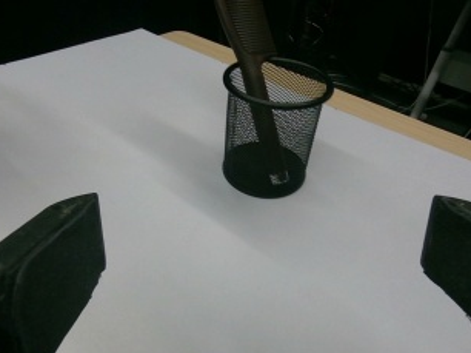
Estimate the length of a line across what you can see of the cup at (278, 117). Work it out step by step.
Actual span ≈ 12.7 cm
Edge pixels: (278, 57), (278, 196)
Span in the image = 196 - 57 = 139 px
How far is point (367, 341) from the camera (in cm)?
21.8
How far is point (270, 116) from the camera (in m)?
0.252
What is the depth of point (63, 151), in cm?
34.0
